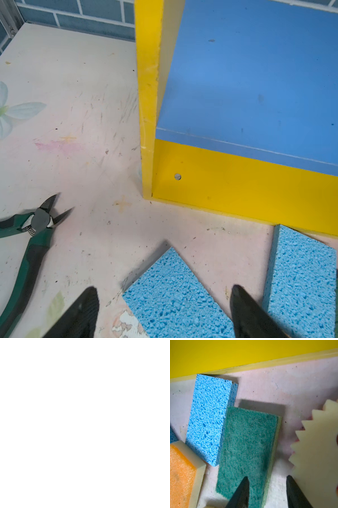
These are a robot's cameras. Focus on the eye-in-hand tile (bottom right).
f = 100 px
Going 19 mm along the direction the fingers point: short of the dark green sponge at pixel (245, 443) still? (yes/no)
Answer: yes
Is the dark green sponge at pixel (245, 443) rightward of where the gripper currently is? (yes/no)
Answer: no
